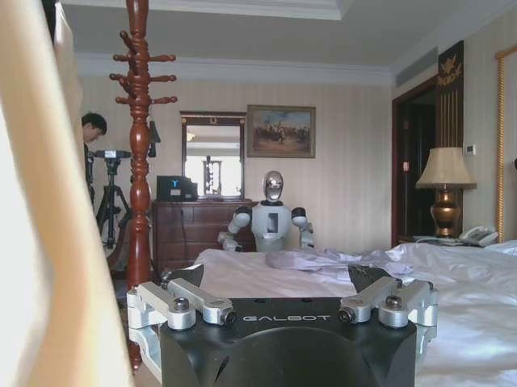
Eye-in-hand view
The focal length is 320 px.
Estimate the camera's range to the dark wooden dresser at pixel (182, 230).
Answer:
roughly 3.16 m
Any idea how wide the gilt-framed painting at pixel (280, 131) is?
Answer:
roughly 0.81 m
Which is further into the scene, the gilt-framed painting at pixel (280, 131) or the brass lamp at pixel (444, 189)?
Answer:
the gilt-framed painting
